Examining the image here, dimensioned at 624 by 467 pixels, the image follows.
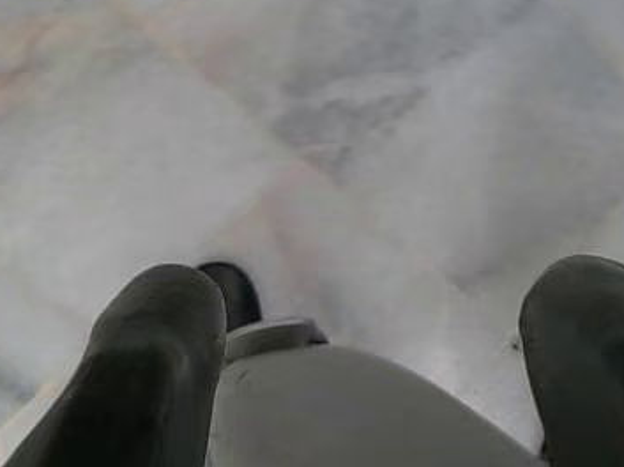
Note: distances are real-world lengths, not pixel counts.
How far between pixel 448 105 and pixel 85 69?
312mm

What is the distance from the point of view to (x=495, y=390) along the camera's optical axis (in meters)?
0.639

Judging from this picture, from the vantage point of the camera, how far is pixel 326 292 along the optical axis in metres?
0.622

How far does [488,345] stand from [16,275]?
41.5cm

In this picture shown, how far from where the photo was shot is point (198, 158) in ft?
2.005

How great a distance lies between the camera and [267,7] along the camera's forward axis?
2.028 feet

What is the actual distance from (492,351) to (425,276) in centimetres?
9.3

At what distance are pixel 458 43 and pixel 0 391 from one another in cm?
49.6

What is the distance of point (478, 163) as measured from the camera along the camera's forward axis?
639 millimetres

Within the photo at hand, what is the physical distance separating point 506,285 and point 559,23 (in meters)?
0.241

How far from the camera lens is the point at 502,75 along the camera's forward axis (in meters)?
0.642

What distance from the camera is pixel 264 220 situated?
61.7 centimetres

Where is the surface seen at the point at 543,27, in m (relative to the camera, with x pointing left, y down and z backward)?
(-0.208, -0.184, -0.646)

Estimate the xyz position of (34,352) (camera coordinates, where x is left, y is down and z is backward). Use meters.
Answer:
(0.234, 0.101, -0.596)

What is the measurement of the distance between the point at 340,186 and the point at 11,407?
33.7 cm

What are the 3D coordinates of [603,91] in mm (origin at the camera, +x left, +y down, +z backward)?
(-266, -129, -652)

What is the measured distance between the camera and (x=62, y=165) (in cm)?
59.9

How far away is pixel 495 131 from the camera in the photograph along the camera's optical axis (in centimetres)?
64.1
